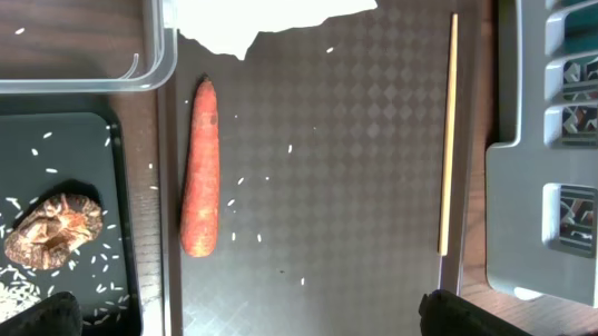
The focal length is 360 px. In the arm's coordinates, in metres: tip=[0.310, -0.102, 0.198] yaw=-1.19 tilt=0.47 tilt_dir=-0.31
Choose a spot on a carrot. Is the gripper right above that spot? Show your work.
Carrot: pixel (201, 200)
Spot straight below the gripper: (172, 201)
Gap right in the image ~ 0.019 m
Gap up in the image ~ 0.002 m
Image right, in the arm's axes = (cos(yaw), sin(yaw)) = (cos(-1.19), sin(-1.19)) = (0.372, -0.928)
Image up, in the arm's axes = (-sin(yaw), cos(yaw)) = (0.928, 0.372)
Move = gap right * image right + gap up * image up = 0.019 * (0.372, -0.928) + 0.002 * (0.928, 0.372) = (0.009, -0.017) m
New position = tip + move = (0.310, -0.102) + (0.009, -0.017) = (0.319, -0.119) m
Length of the move = sqrt(0.009**2 + (-0.017)**2) = 0.019 m
Lined up (within 0.02 m)? 0.019 < 0.02, so yes
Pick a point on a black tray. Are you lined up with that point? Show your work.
Black tray: pixel (292, 306)
Spot straight below the gripper: (172, 201)
Gap right in the image ~ 0.109 m
Gap up in the image ~ -0.103 m
Image right, in the arm's axes = (cos(yaw), sin(yaw)) = (cos(-1.19), sin(-1.19)) = (0.372, -0.928)
Image up, in the arm's axes = (-sin(yaw), cos(yaw)) = (0.928, 0.372)
Move = gap right * image right + gap up * image up = 0.109 * (0.372, -0.928) + (-0.103) * (0.928, 0.372) = (-0.055, -0.139) m
New position = tip + move = (0.310, -0.102) + (-0.055, -0.139) = (0.255, -0.241) m
Length of the move = sqrt((-0.055)**2 + (-0.139)**2) = 0.149 m
Lined up (within 0.02 m)? 0.149 >= 0.02, so no
